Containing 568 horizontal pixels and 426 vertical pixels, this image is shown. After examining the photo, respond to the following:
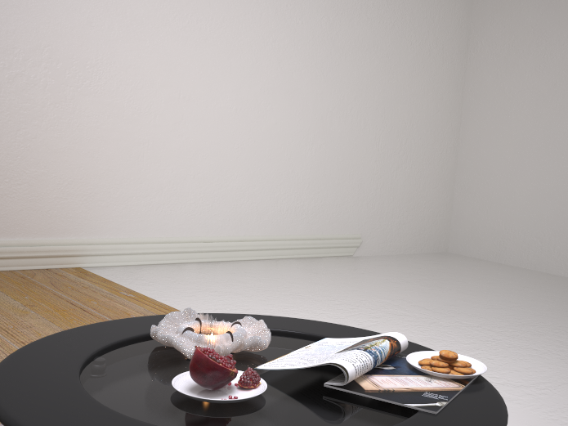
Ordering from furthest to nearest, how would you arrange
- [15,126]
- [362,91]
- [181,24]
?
[362,91] > [181,24] > [15,126]

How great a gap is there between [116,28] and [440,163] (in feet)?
11.1

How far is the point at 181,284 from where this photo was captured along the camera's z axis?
4.43 m

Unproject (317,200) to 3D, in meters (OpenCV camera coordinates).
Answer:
(0.27, -0.10, 5.84)

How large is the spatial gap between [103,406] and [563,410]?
203cm

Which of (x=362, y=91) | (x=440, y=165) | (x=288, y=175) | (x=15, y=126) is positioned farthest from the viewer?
(x=440, y=165)

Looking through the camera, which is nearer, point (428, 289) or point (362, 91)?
point (428, 289)

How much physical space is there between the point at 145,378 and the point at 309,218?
4.49m

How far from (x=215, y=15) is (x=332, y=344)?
152 inches

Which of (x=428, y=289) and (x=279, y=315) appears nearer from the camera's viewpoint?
(x=279, y=315)

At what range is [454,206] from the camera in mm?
6925

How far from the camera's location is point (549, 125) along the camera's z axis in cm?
612

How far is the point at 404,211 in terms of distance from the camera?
6.52 m

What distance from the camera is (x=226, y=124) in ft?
17.1

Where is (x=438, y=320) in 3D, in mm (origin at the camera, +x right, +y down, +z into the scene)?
(862, 598, 4013)

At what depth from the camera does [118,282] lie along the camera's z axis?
4.36 m

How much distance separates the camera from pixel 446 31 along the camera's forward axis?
21.6ft

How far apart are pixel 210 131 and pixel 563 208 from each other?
10.1ft

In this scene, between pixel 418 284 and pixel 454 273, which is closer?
pixel 418 284

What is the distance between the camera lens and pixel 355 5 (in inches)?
230

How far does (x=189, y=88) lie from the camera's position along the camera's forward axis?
196 inches

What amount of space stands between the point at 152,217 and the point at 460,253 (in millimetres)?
3232

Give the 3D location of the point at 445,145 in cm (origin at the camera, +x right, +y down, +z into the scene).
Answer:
(153, -64, 676)
